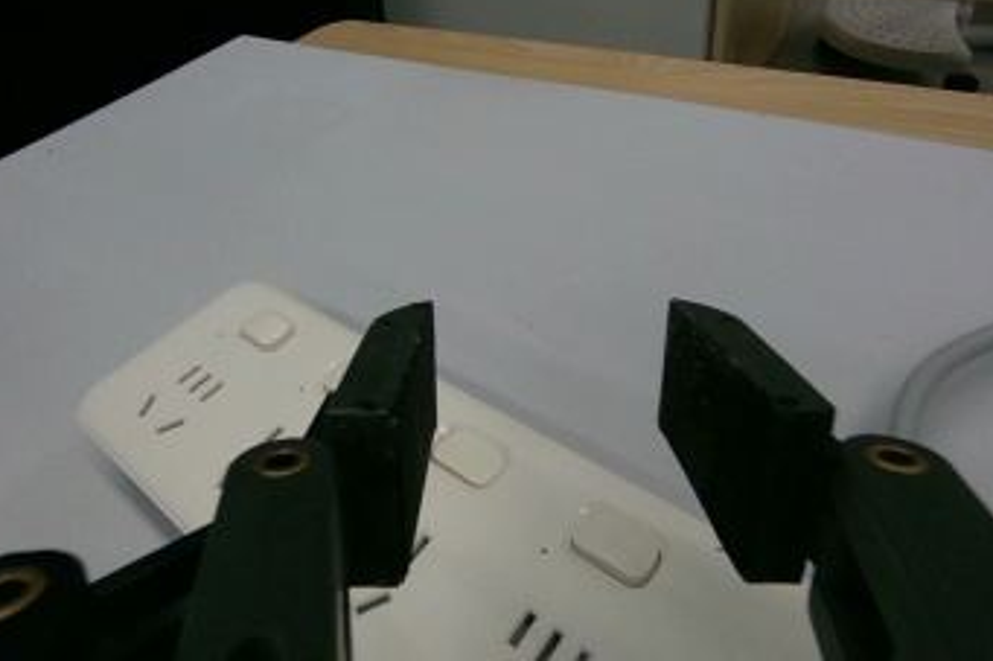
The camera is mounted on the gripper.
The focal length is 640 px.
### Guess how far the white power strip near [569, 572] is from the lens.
It's 0.131 m away.

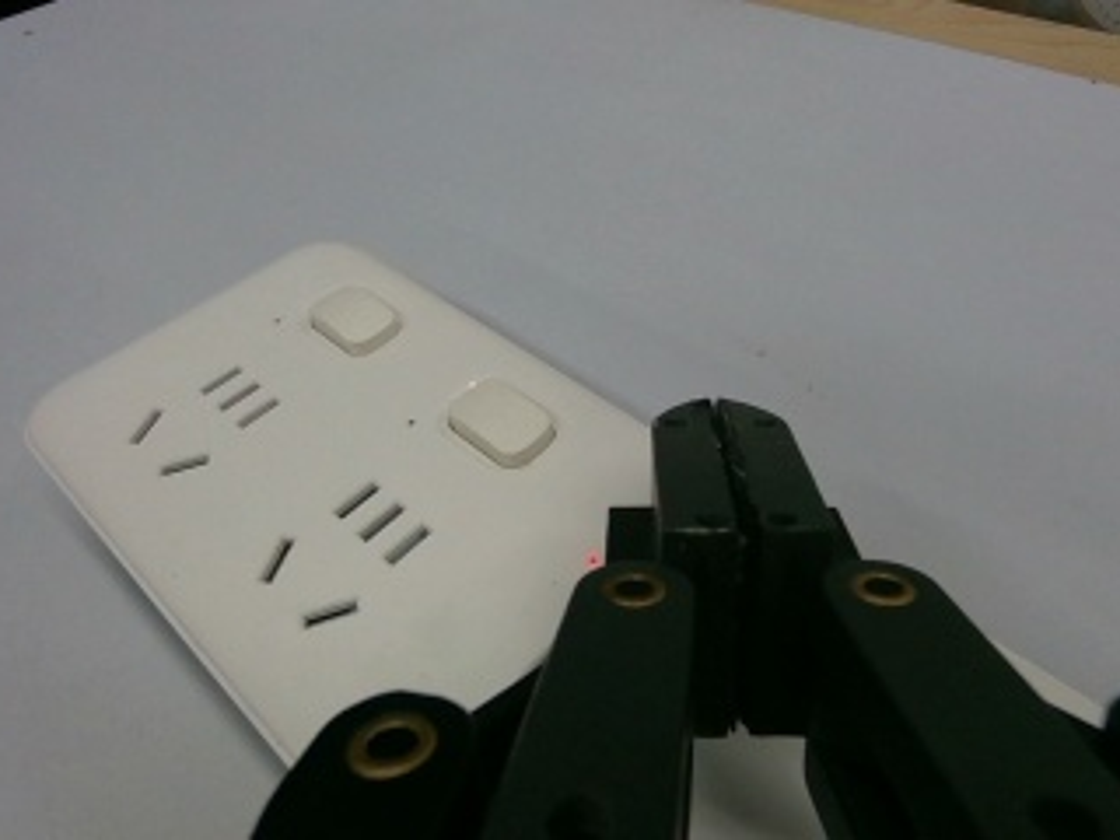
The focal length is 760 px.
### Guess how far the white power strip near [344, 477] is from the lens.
It's 0.121 m away.

